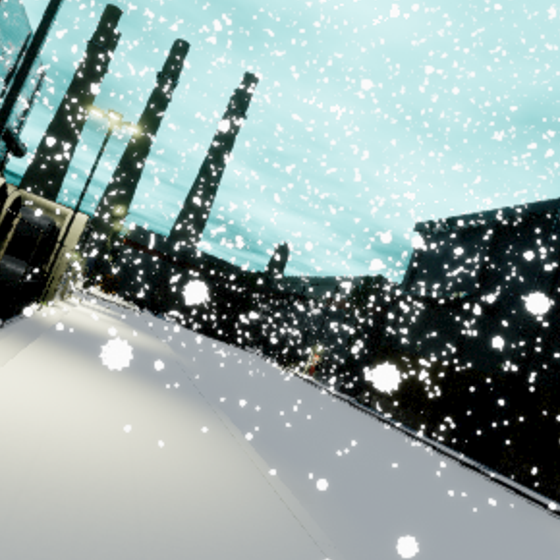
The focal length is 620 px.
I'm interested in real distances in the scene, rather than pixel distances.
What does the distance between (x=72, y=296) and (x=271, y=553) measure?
1638 inches

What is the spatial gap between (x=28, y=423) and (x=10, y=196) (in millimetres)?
7805

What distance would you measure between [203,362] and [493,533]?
21778 mm

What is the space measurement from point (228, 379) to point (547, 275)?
1737 centimetres

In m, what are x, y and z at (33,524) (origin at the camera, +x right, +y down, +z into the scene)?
(-2.24, 2.22, 5.74)

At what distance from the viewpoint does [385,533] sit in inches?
453

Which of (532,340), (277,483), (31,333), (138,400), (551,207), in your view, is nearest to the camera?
(277,483)

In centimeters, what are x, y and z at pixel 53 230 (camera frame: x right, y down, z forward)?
(-832, -183, 2285)

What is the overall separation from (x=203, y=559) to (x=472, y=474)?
25602mm

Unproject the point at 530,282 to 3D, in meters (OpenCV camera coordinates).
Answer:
(14.82, 0.14, 36.26)

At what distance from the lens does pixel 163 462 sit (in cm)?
955

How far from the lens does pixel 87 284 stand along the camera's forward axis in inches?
2772

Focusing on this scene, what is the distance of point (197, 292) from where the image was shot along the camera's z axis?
465 cm

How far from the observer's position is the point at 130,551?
593 centimetres

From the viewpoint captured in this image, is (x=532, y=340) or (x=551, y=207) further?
(x=551, y=207)

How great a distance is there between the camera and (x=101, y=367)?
16.7 metres

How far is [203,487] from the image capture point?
29.6 ft

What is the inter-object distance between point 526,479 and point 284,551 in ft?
86.3

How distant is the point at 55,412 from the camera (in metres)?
10.1

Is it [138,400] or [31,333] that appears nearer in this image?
[138,400]

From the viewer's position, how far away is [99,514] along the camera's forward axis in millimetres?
6549

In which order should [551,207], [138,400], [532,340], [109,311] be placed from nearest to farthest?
1. [138,400]
2. [532,340]
3. [551,207]
4. [109,311]
